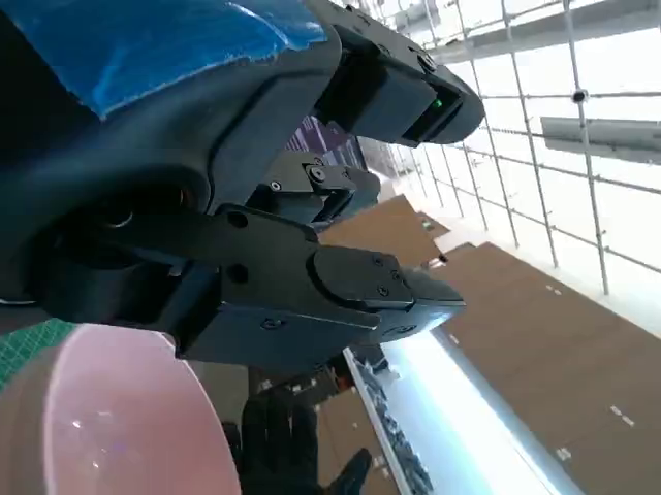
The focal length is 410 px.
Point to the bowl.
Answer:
[114,413]

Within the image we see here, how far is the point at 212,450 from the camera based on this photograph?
326mm
